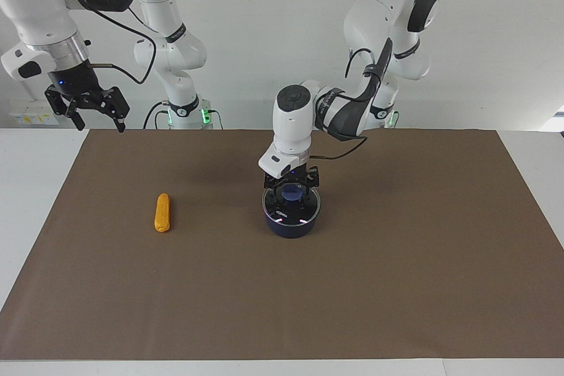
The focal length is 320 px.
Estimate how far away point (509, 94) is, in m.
1.91
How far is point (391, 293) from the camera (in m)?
0.88
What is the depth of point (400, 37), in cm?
100.3
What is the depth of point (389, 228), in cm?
99.3
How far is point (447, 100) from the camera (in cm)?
194.5
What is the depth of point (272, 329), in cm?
81.6
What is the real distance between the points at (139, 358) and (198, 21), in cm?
143.0
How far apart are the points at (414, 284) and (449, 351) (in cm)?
17.3
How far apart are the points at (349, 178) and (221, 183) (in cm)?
43.9
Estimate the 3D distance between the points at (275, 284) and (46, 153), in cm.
94.7
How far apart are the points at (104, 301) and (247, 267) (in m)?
0.39
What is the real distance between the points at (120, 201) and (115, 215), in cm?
5.3
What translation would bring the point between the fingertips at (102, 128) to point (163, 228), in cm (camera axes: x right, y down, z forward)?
4.7, 25.2, 25.2
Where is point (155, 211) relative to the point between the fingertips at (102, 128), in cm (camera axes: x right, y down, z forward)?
0.7, 20.5, 29.7
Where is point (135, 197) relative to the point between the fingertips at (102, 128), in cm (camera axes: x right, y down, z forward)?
-7.4, 16.1, 34.1
